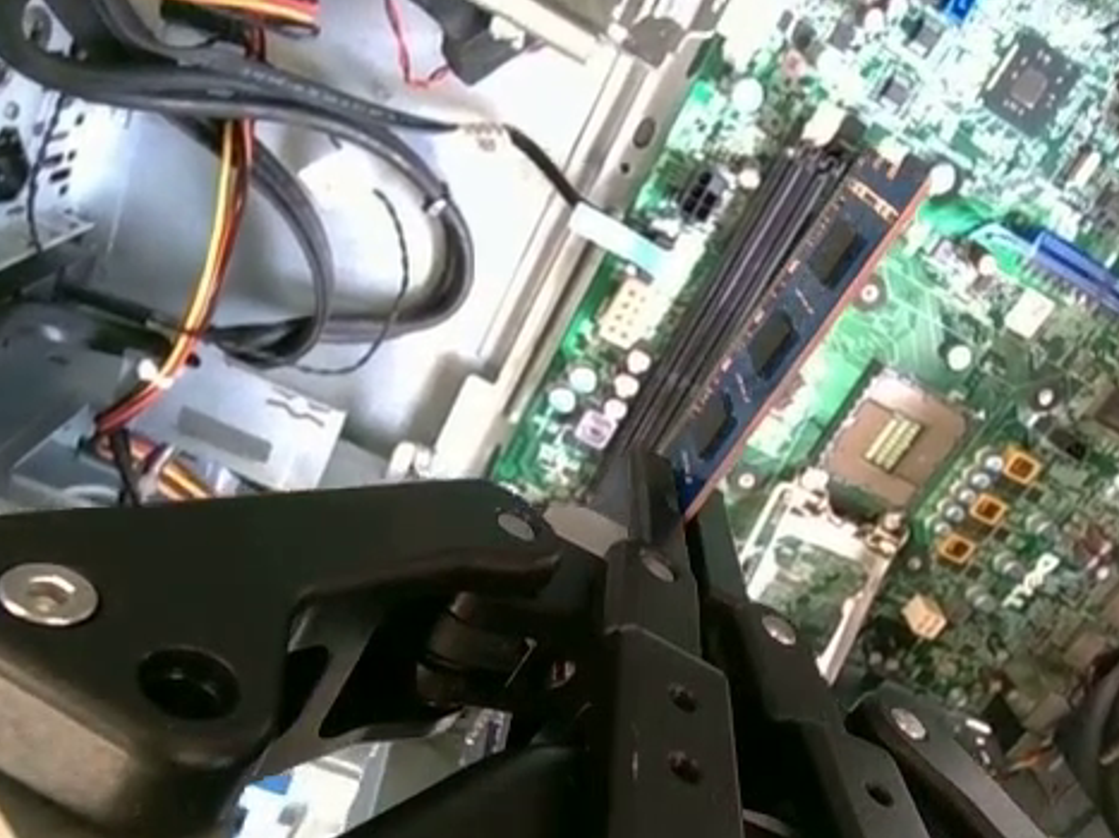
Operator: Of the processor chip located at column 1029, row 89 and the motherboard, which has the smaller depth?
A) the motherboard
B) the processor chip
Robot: B
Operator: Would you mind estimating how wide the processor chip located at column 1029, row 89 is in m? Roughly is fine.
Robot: 0.02 m
